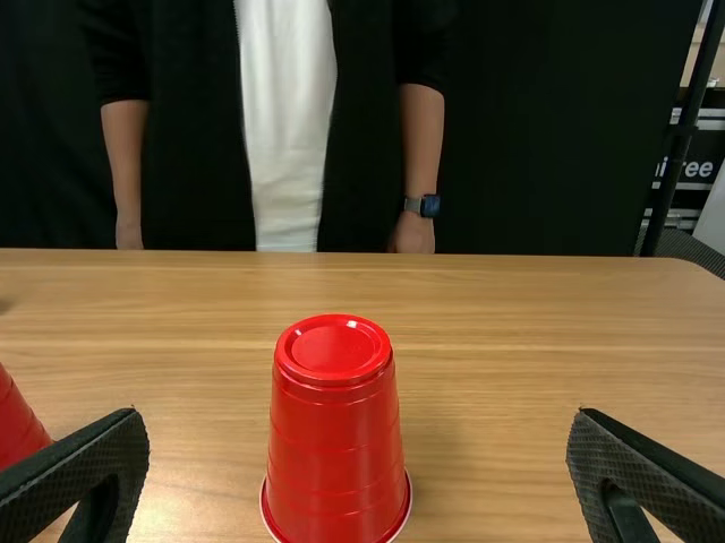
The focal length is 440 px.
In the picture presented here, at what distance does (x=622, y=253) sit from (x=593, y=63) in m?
0.40

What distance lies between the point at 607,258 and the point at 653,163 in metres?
0.37

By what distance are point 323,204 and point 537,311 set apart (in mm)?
334

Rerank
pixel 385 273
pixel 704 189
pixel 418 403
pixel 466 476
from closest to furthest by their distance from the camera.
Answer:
pixel 466 476
pixel 418 403
pixel 385 273
pixel 704 189

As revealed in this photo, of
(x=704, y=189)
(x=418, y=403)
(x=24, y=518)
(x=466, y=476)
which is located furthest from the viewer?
(x=704, y=189)

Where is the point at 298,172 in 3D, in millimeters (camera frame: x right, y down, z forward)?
(-81, -145, 632)

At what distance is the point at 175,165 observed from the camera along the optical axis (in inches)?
24.62

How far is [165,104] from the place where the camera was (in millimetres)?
592

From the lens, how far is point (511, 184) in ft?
2.71

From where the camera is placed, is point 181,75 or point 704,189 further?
point 704,189

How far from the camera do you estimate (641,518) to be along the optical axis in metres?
0.08

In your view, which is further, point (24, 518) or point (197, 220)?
point (197, 220)

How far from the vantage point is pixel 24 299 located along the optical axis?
19.95 inches

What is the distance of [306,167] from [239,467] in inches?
17.25

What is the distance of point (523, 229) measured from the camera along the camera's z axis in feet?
2.85

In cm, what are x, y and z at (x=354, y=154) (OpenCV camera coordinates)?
(-0.2, -17.2, 63.3)

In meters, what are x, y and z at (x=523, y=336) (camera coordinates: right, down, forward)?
(0.169, 0.063, 0.440)

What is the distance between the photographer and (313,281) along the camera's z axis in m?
0.55

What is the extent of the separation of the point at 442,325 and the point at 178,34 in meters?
0.49

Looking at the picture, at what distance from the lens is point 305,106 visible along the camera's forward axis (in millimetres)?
598

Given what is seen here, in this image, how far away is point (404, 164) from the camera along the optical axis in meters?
0.68

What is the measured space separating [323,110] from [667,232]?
187.3 cm

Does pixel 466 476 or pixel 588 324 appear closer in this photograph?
pixel 466 476
